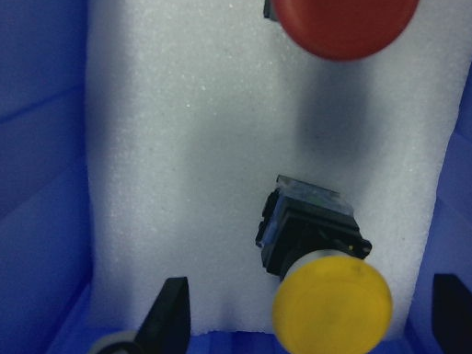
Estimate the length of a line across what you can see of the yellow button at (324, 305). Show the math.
Real span ≈ 4.0 cm
Opposite edges: (273, 305), (391, 305)
Span in pixels = 391 - 273 = 118 px
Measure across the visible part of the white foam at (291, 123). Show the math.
Real span ≈ 18.1 cm
Opposite edges: (87, 122), (452, 125)
Span in pixels = sqrt((452 - 87)^2 + (125 - 122)^2) = 365 px
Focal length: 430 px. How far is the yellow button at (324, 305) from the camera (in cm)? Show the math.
Depth = focal length * real span / span in pixels = 430 * 4.0 / 118 = 14.6 cm
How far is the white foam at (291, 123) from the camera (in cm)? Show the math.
Depth = focal length * real span / span in pixels = 430 * 18.1 / 365 = 21.3 cm
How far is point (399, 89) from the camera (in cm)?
21.3
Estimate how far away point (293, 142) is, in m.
0.219
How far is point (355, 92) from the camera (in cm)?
21.3
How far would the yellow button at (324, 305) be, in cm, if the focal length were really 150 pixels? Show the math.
Depth = focal length * real span / span in pixels = 150 * 4.0 / 118 = 5.1 cm
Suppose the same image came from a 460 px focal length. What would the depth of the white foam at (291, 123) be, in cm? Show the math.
Depth = focal length * real span / span in pixels = 460 * 18.1 / 365 = 22.8 cm
